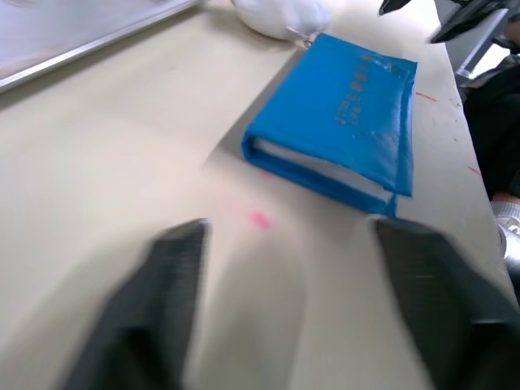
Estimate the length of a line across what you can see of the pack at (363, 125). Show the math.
Physical span ≈ 8.0 cm
Edges: (277, 89), (411, 146)
Span in pixels = √((411 - 277)² + (146 - 89)²) = 146 px
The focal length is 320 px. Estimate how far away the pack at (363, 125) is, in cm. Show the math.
Distance from the camera = focal length · physical span / span in pixels = 320 · 8.0 / 146 = 17.5 cm
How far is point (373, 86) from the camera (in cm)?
21.0
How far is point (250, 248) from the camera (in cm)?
12.5
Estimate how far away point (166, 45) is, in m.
0.217
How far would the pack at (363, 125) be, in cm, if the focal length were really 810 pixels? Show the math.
Distance from the camera = focal length · physical span / span in pixels = 810 · 8.0 / 146 = 44.4 cm
